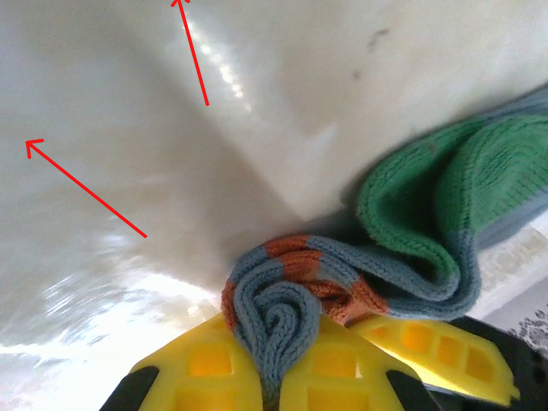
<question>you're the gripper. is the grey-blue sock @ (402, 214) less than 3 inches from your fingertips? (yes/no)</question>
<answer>Yes.</answer>
